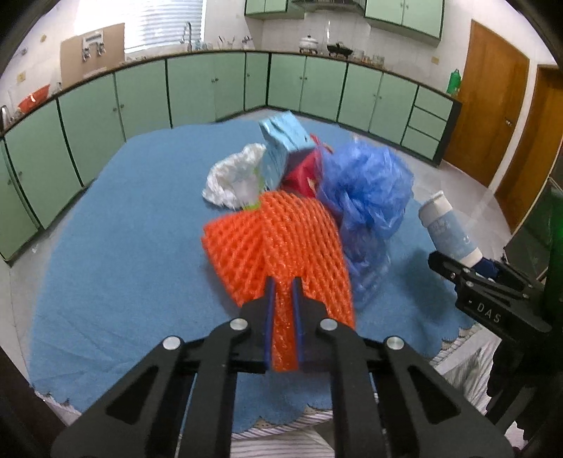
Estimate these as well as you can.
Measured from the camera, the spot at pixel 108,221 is 223 mm away.
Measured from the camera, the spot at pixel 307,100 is 2084 mm away.
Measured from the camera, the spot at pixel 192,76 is 1304 mm away.
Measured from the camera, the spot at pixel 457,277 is 133 mm away.
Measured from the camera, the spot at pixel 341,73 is 1698 mm away.
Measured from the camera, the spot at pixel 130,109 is 1041 mm away.
